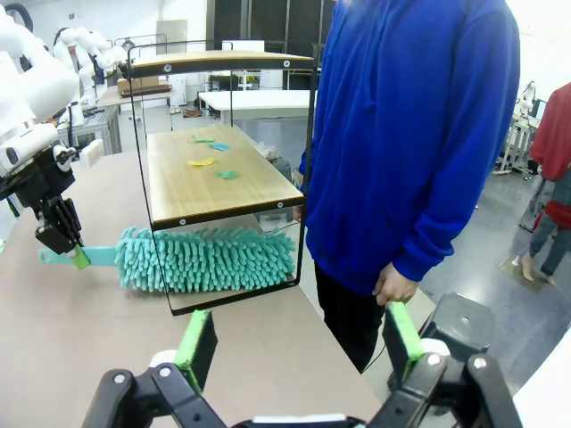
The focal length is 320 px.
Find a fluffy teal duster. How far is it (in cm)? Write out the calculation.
Position in the image: (210, 259)
Opposite edges: (205, 228), (205, 292)
Apparent size = 292 − 228 = 64 px
Real size ≈ 9.9 cm
Depth = focal length × real size / apparent size = 320 × 9.9 / 64 = 49.5 cm
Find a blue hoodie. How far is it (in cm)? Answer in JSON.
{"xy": [410, 134], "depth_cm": 44.0}
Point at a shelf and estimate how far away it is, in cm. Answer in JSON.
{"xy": [183, 191], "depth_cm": 43.2}
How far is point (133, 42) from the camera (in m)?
4.71
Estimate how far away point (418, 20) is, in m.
0.36
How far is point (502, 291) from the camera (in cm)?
169.5
